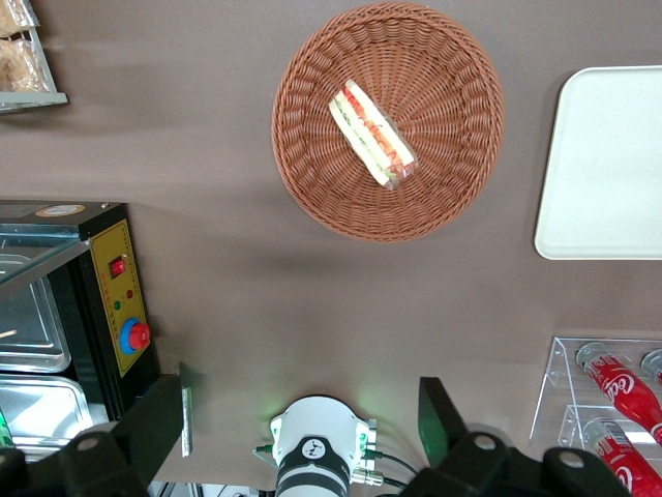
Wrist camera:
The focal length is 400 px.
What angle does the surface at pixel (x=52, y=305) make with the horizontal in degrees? ~29°.
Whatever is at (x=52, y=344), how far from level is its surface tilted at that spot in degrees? ~5°.
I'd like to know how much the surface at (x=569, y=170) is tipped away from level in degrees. ~0°.
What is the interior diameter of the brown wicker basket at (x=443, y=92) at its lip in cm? ~27.4 cm.
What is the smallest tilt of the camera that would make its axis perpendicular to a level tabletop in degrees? ~22°.
